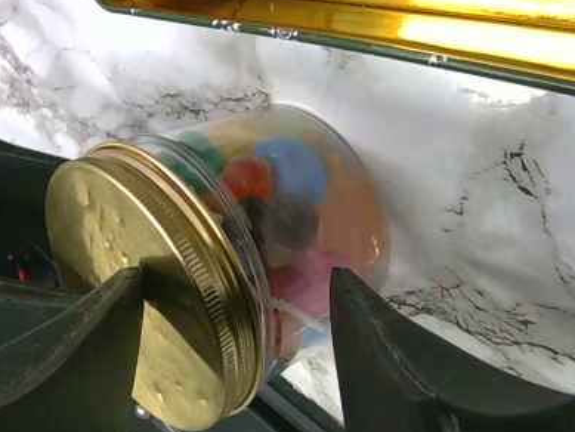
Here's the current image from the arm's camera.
distance from camera to the spot at pixel (229, 317)? In mm, please. Reply in plain English.
Answer: I'd say 135 mm.
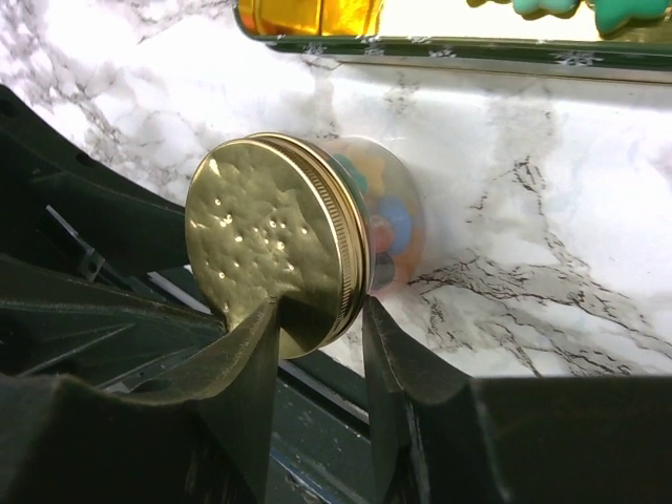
distance from camera to the spot at pixel (311, 180)? In mm, please. Reply in plain English.
Answer: I'd say 128 mm.
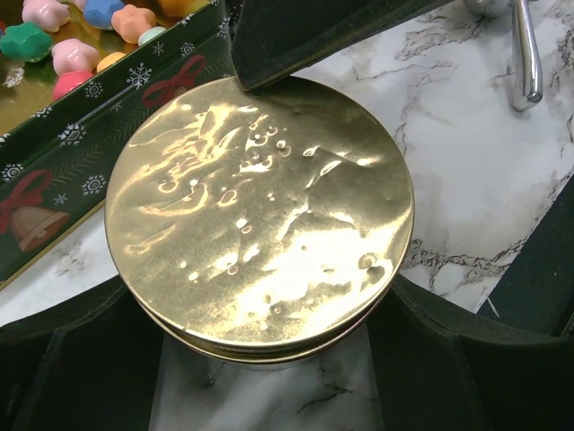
distance from camera to the spot at pixel (543, 32)? In mm, please. Reply in plain English.
Answer: I'd say 228 mm.
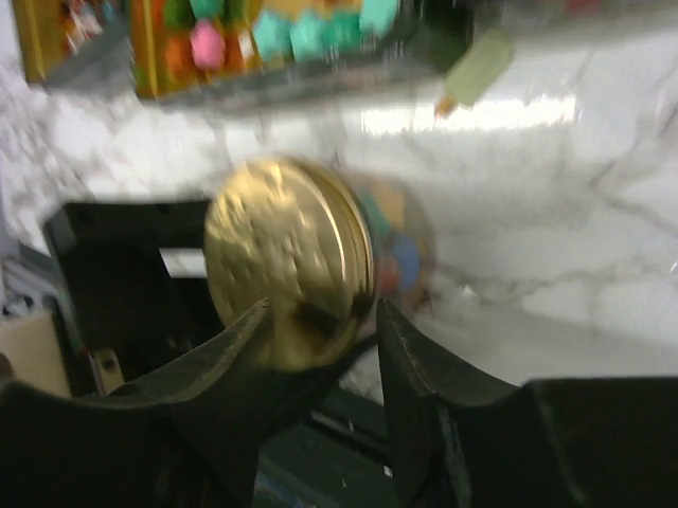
distance from camera to the spot at pixel (390, 306)? In mm, please. Reply in plain English.
Answer: I'd say 137 mm.
